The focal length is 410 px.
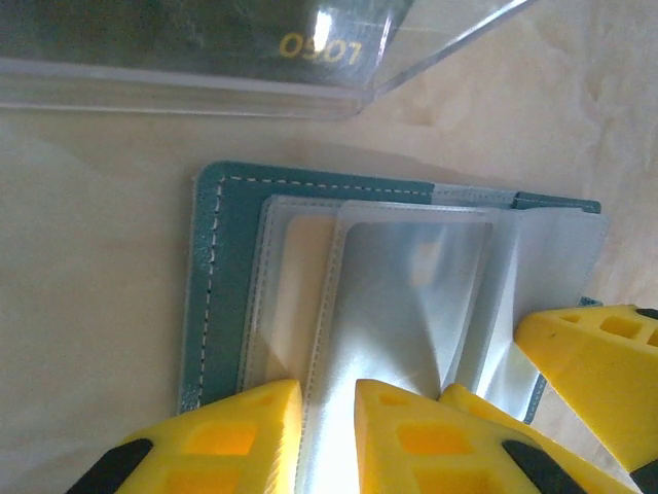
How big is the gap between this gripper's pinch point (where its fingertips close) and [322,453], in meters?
0.020

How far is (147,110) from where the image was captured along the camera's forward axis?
6.7 centimetres

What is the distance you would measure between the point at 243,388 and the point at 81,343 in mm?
32

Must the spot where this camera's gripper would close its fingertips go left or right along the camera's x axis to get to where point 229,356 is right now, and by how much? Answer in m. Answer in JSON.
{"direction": "left", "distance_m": 0.019}

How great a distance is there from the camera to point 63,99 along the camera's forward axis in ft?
0.197

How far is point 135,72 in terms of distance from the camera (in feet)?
0.207

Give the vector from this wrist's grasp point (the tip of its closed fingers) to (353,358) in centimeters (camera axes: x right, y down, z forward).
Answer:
(0.7, -0.8, 0.4)

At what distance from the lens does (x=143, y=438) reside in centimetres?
6.4

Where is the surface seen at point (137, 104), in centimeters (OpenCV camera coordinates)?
(-3.0, -2.4, 6.6)

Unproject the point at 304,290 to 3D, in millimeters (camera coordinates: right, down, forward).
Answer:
(-4, 8, 85)

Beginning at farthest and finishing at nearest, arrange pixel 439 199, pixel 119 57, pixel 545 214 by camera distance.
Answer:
pixel 545 214, pixel 439 199, pixel 119 57

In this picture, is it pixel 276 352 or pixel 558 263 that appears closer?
pixel 276 352

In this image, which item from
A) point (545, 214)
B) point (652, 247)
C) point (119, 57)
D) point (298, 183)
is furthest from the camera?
point (652, 247)

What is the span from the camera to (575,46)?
0.129 m

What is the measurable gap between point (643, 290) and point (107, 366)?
0.918 ft

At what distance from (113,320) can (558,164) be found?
0.148m

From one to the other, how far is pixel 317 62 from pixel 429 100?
0.137ft

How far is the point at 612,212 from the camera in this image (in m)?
0.181

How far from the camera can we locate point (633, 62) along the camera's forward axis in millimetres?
152

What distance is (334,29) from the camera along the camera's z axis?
6.6 centimetres

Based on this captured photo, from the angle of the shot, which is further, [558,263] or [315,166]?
[558,263]

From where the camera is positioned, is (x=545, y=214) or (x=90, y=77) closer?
(x=90, y=77)

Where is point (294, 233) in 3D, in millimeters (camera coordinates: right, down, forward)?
(-5, -3, 80)

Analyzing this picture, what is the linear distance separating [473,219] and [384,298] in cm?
3.4

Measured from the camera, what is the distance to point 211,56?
0.062 m

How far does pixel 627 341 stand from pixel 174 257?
137 mm

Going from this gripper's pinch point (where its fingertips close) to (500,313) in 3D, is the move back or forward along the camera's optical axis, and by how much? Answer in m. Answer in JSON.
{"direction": "forward", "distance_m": 0.032}
